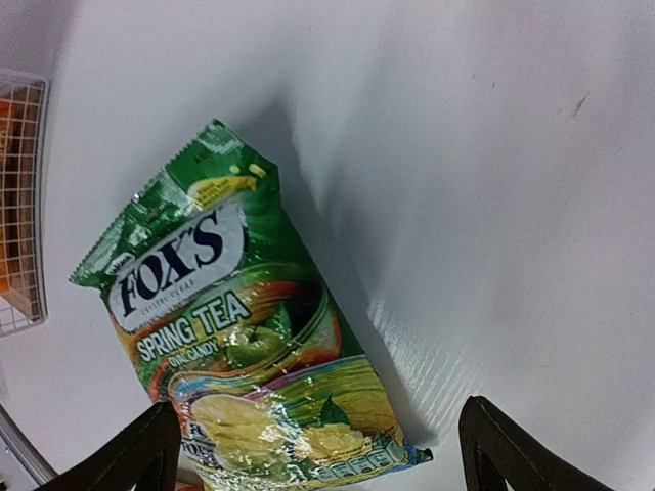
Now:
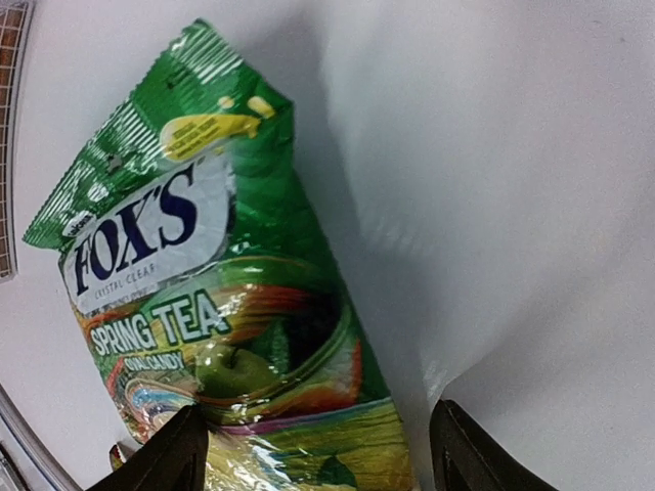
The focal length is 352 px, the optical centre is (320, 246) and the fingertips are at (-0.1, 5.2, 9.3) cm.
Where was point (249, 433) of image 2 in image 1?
[267, 392]
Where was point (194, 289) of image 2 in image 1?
[224, 291]
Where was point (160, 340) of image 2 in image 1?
[199, 333]
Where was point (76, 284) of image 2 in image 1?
[123, 308]
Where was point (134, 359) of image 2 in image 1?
[177, 356]
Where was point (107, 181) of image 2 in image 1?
[146, 228]
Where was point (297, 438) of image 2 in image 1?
[302, 387]
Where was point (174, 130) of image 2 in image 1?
[198, 189]
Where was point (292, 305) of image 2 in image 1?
[289, 292]
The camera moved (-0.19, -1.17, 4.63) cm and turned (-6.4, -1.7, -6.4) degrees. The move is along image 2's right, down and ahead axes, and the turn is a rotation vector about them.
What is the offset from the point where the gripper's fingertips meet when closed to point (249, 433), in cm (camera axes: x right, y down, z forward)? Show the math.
Match in image 1: (267, 392)
Lens distortion: too large to triangulate
Estimated depth ≈ 8.4 cm
Right of the camera ≈ -1.9 cm
Down from the camera ≈ 5.0 cm
From the fingertips = (right, down, depth) − fingertips = (-1.9, 5.0, 8.4) − (-0.1, 5.2, 9.3) = (-1.8, -0.2, -0.9) cm
Between the fingers? yes
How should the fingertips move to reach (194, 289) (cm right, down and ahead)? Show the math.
Match in image 1: (224, 291)
Lens distortion: small
Without the rotation = (224, 291) rotated by (6.4, 1.7, 6.4) degrees = (234, 241)
Disparity in y = 241 − 289 = -48 px
Pixels from centre = 241 − 246 = -5 px
Depth = (focal length × move down − pixels from centre × move ahead) / disparity = (352 × (-1.17) − (-5) × 4.63) / (-48) = (-411.84 − (-23.15)) / (-48) = -388.69 / (-48) = 8.1 cm
Right of the camera = (x − centre x) × depth / focal length = (194 − 320) × 8.1 / 352 = -2.9 cm
Down from the camera = (y − centre y) × depth / focal length = (289 − 246) × 8.1 / 352 = 1.0 cm
From the fingertips = (right, down, depth) − fingertips = (-2.9, 1.0, 8.1) − (-0.1, 5.2, 9.3) = (-2.8, -4.2, -1.2) cm
Between the fingers? no
